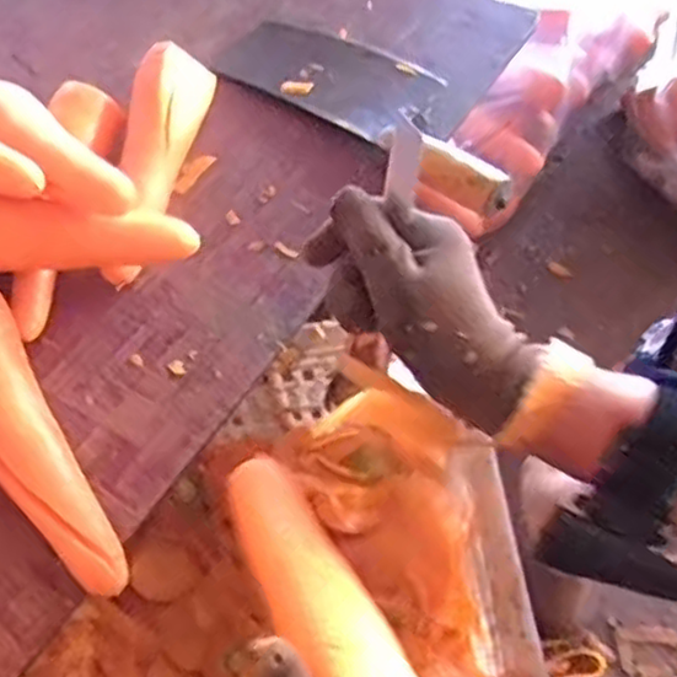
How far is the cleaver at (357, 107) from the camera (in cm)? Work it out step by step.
Endpoints: (238, 40), (511, 189)
Real size ≈ 23.0 cm
Size in the image = √((511 − 238)² + (189 − 40)²) = 311 px
Focal length ≈ 840 px
Depth = focal length × real size / size in the image = 840 × 23.0 / 311 = 62.1 cm
